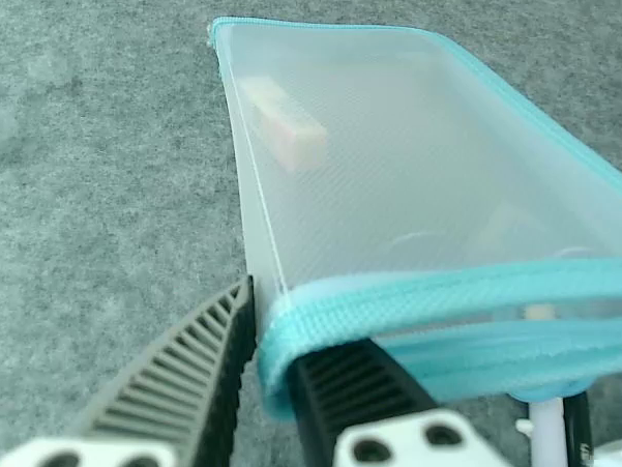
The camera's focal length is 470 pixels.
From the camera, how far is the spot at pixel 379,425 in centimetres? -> 7.6
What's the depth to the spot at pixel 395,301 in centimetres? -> 10.7
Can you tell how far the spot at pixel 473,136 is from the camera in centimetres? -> 21.4
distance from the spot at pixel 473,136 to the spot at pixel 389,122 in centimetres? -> 3.9
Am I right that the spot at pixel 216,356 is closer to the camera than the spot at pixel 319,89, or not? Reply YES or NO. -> YES
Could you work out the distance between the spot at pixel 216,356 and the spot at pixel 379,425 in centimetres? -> 3.8
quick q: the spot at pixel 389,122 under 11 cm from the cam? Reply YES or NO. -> NO
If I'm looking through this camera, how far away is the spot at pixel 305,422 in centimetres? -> 9.4
